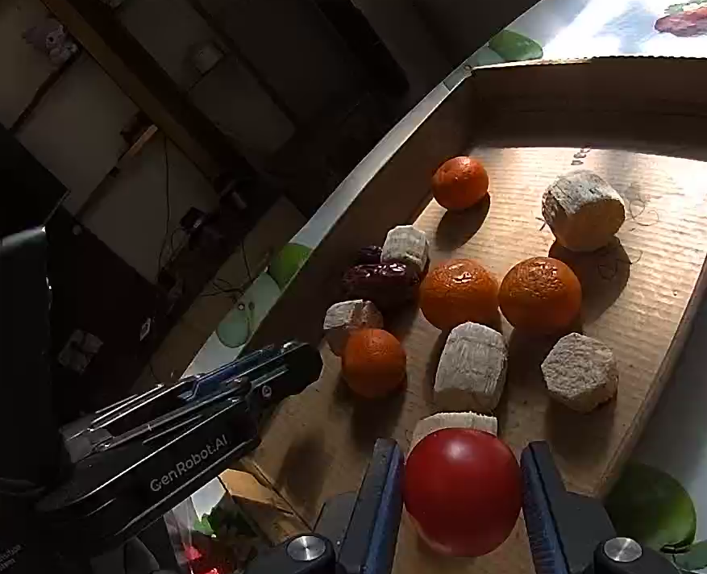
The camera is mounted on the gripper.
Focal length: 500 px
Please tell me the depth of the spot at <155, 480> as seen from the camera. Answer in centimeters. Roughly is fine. 14cm.
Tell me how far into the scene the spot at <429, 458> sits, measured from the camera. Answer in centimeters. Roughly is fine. 11cm.
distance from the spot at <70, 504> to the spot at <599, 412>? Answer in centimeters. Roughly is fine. 18cm.
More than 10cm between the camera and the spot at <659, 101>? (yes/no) Yes.
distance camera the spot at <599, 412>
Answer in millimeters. 158mm.
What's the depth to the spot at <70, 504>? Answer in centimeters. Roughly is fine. 12cm.
